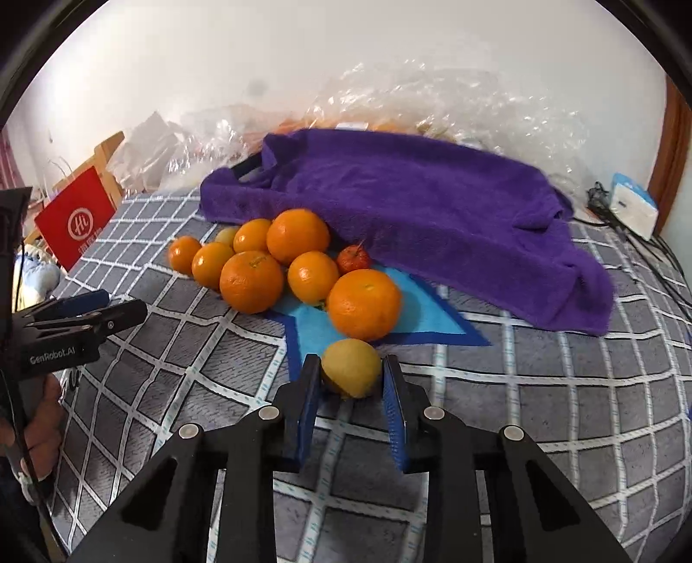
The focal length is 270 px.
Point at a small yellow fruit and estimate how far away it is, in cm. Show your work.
Pixel: (351, 364)
Edge pixels: (325, 349), (375, 382)
Size in the image = √((375 − 325)² + (382 − 349)²) = 60 px
Physical size ≈ 2.5 cm
Distance from the camera = focal length × physical size / size in the image = 270 × 2.5 / 60 = 11.2 cm
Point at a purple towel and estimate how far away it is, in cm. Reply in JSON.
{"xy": [474, 221], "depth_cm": 20.1}
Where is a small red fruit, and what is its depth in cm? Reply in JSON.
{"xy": [351, 259], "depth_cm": 16.2}
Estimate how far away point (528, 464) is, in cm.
5.0
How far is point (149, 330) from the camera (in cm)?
15.0
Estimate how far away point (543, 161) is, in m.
0.288
